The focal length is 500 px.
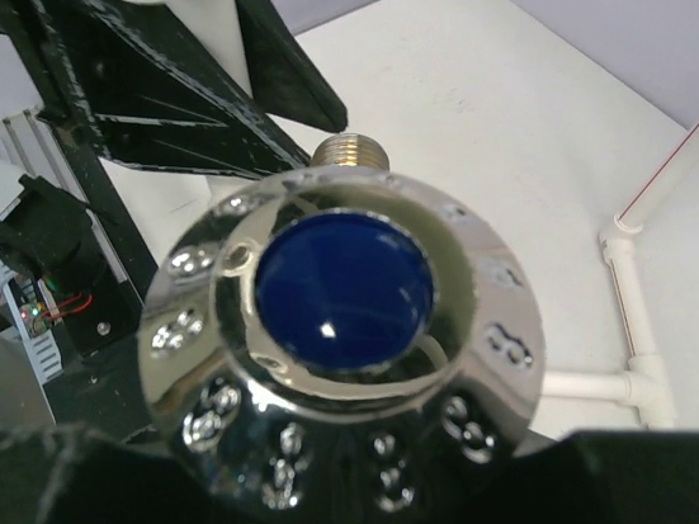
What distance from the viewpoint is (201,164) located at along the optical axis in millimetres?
202

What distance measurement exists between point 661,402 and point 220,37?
0.53 m

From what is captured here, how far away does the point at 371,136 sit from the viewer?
27.17 inches

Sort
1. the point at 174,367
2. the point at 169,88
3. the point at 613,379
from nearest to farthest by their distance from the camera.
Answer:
the point at 174,367
the point at 169,88
the point at 613,379

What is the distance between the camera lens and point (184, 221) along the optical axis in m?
0.62

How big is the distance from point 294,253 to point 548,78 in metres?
0.79

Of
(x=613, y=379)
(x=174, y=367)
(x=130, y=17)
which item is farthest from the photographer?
(x=613, y=379)

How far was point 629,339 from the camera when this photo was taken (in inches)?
20.99

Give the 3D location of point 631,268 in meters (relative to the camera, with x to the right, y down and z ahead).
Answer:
(0.323, 0.007, 0.569)

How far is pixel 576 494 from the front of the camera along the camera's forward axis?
3.2cm

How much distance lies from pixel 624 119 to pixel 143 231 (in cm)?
66.7

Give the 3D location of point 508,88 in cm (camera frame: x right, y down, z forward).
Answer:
(23.2, -25.4, 73.7)

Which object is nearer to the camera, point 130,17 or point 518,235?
point 130,17

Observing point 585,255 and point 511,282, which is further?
point 585,255

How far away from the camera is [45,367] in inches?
20.33

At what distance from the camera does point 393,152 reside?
0.67 meters

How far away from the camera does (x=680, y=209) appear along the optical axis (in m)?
0.62

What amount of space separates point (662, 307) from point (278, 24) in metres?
0.55

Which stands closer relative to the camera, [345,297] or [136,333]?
[345,297]

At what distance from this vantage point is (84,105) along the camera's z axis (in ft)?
0.59

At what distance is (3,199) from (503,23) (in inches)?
29.49

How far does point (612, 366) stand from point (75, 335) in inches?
22.67

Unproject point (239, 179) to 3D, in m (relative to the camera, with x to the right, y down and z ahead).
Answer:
(-0.051, -0.038, 0.230)
